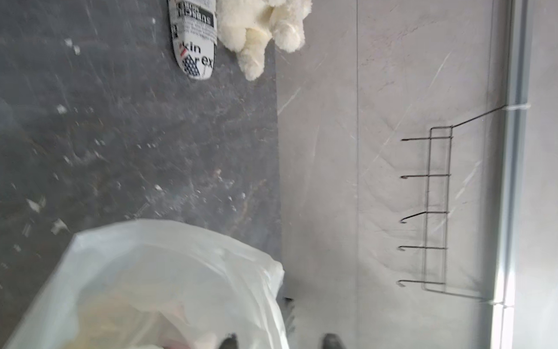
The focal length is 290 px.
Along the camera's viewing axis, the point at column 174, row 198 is 0.365 meters out.
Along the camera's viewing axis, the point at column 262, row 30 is 0.471 meters out.
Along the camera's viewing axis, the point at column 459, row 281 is 0.632 meters out.
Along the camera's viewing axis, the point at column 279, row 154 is 0.764 meters out.
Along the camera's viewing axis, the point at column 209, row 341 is 0.131 meters out.
